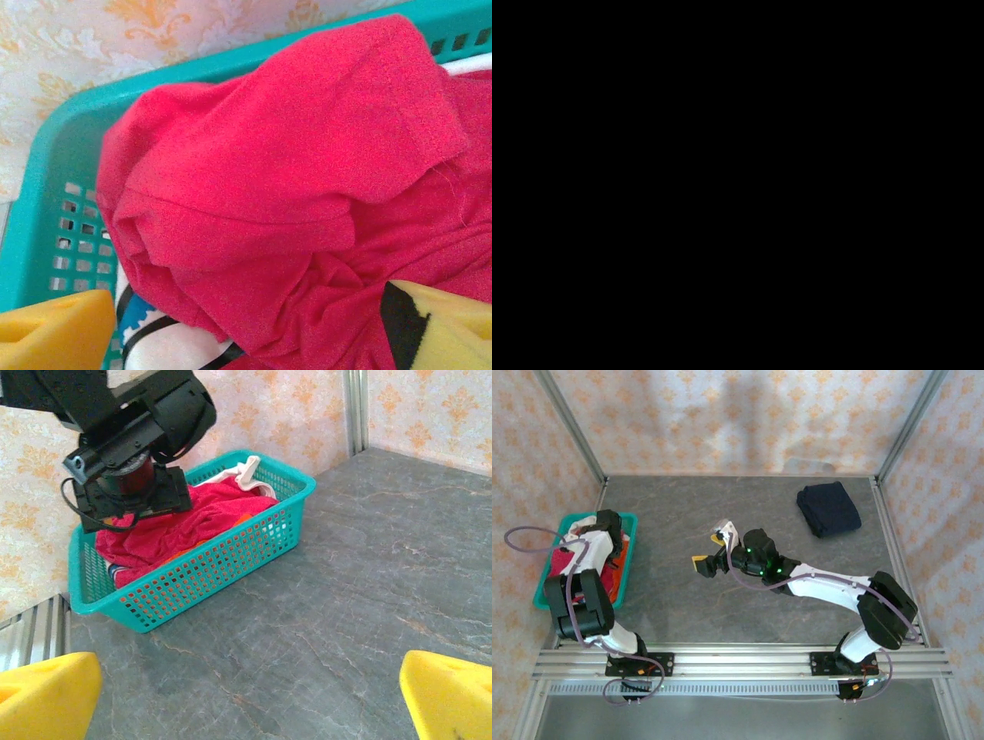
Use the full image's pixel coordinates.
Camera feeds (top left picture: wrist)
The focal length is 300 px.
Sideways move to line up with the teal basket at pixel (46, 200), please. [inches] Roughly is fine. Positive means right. -4
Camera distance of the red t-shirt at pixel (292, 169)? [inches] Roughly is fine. 5
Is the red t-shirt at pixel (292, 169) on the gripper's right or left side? right
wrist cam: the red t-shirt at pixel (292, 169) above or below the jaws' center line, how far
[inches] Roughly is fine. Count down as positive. -1
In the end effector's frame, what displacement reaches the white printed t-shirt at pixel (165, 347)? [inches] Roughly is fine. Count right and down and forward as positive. (-2, 3, 1)
